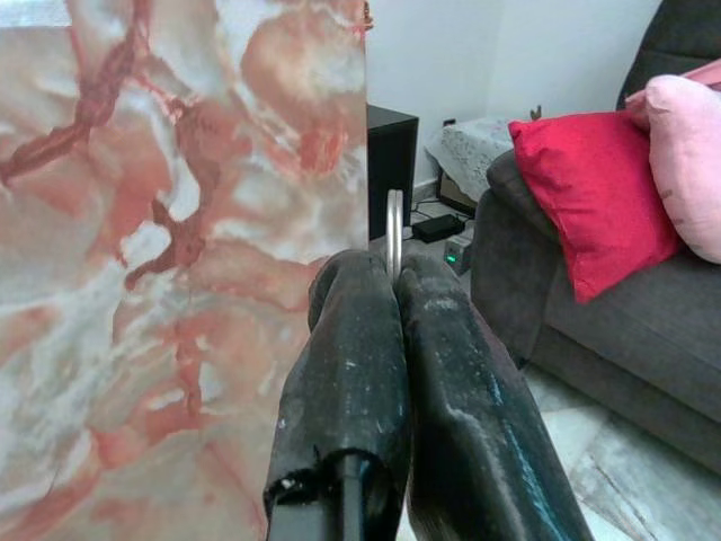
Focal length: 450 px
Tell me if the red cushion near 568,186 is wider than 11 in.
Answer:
no
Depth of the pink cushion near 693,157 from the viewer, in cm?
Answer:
approximately 65.4 cm
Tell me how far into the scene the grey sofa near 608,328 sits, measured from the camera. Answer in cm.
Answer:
approximately 77.2 cm
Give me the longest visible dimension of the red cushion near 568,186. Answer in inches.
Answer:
approximately 11.5 in
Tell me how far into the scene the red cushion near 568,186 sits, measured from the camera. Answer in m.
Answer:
approximately 0.745 m
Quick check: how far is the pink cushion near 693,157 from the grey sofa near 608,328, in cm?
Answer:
approximately 30.1 cm
